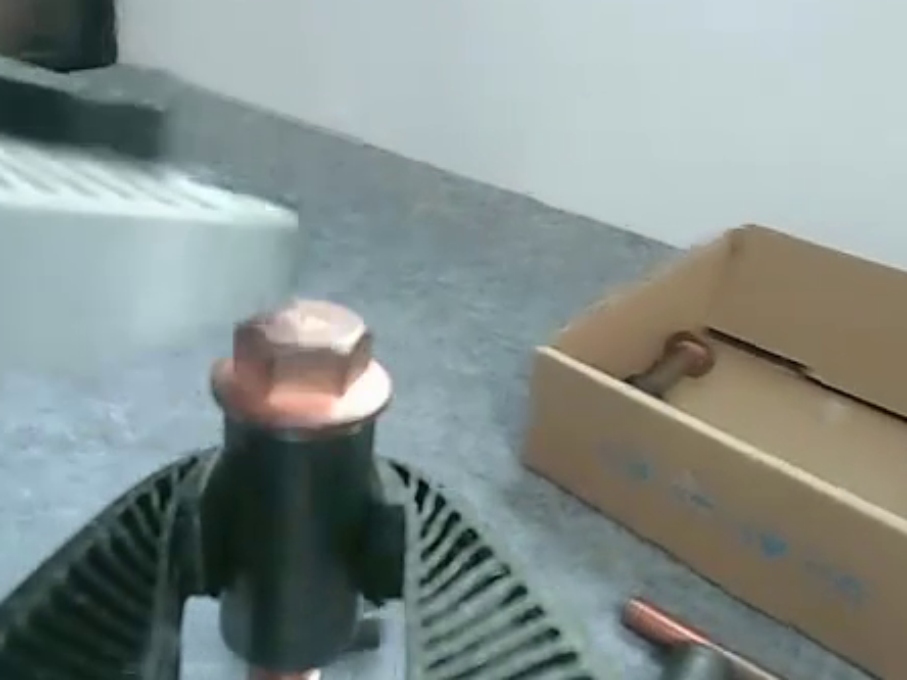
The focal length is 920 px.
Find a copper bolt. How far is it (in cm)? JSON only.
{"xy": [301, 372], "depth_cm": 10.4}
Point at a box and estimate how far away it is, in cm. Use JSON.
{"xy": [832, 413], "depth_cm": 36.9}
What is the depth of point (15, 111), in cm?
12.6
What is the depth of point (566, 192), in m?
0.539
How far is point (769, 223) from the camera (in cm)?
46.8
